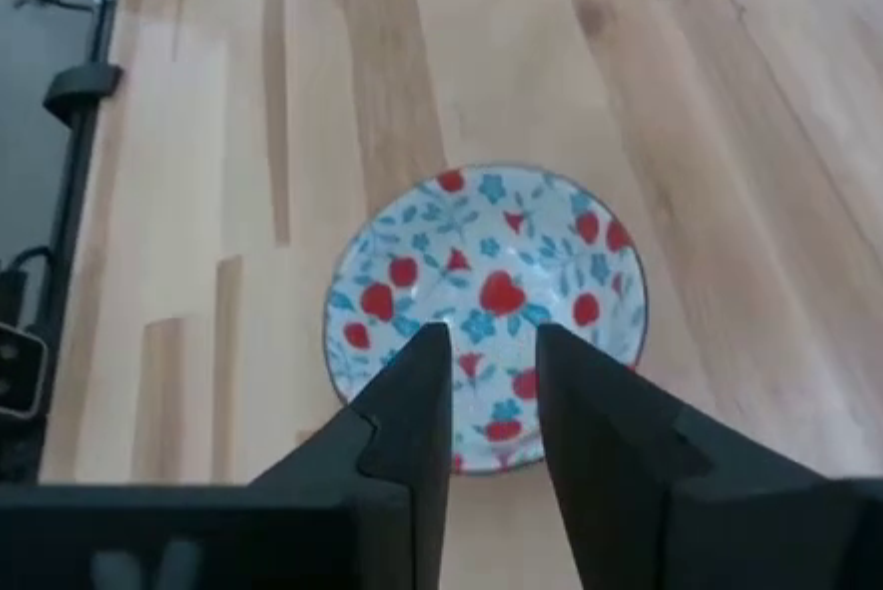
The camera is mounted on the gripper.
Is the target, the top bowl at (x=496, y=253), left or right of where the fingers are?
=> Right
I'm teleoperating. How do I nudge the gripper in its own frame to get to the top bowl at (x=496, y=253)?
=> Right 0.7 inches, then down 2.1 inches, then forward 6.7 inches
